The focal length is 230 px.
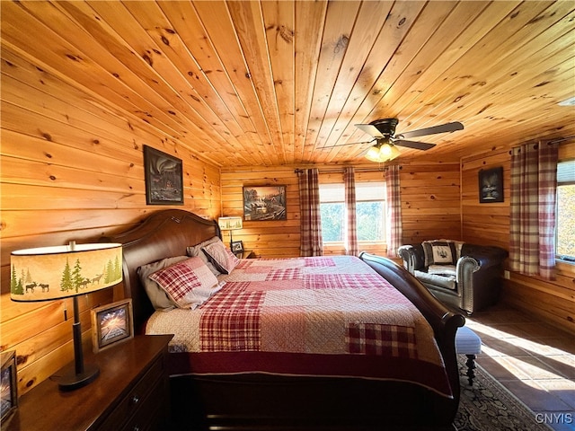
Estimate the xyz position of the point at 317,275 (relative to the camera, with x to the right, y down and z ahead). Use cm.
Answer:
(32, 64, 250)

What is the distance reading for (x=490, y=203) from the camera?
3.84 m

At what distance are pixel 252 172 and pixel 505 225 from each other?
428 cm

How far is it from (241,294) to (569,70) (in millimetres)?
2837

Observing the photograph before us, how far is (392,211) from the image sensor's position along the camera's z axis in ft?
14.5

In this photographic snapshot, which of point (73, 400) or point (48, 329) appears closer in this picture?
point (73, 400)

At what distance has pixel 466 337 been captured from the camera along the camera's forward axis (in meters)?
1.88

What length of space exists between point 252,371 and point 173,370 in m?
0.53

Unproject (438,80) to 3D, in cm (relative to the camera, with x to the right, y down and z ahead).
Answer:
(105, -94, 164)

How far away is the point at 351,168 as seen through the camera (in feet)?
14.7

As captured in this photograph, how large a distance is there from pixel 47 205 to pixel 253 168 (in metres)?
3.46

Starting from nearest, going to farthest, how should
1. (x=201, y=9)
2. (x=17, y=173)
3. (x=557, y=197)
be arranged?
(x=201, y=9), (x=17, y=173), (x=557, y=197)

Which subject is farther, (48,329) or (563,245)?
(563,245)

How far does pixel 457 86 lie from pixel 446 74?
0.26 meters

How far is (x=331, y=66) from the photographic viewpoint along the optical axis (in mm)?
1433

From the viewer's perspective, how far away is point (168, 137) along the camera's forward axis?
2.71m

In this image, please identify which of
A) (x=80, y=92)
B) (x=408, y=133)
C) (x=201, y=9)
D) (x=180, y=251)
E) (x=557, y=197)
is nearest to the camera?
(x=201, y=9)

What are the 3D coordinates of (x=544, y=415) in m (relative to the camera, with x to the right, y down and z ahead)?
(1.87, 1.45, 1.71)

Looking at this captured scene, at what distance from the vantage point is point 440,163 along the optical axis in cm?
450

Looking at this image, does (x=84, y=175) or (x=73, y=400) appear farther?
(x=84, y=175)

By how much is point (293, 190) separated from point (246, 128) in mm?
2242

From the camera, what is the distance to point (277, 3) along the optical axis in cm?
97

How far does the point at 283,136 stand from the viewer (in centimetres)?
287
